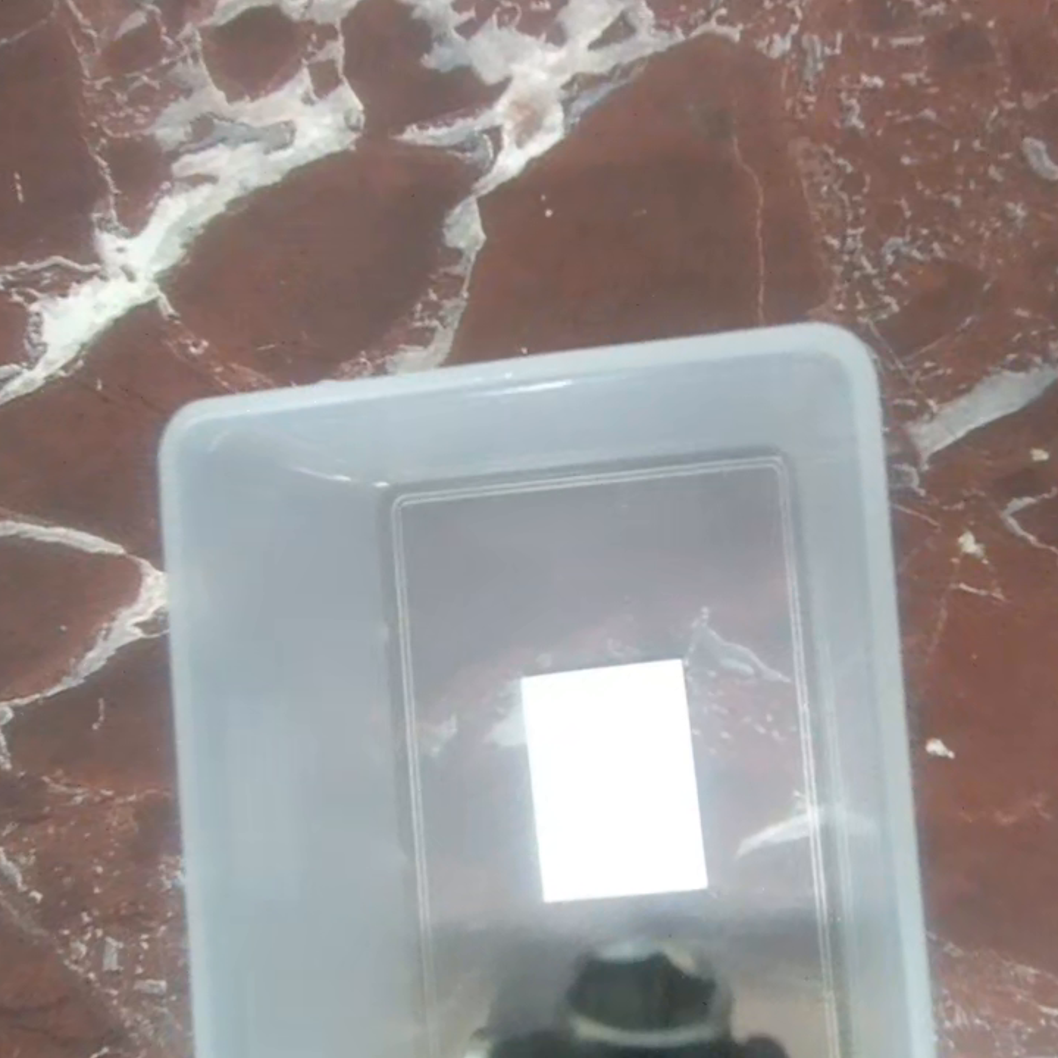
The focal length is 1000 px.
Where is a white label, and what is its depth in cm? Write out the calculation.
Pixel: (607, 722)
Opposite edges: (532, 791), (694, 774)
Span in pixels = √((694 − 532)² + (791 − 774)²) = 163 px
Physical span ≈ 3.5 cm
Distance = focal length × physical span / span in pixels = 1000 × 3.5 / 163 = 21.5 cm
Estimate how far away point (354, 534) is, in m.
0.214
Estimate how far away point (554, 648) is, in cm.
21.7
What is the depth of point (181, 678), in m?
0.153
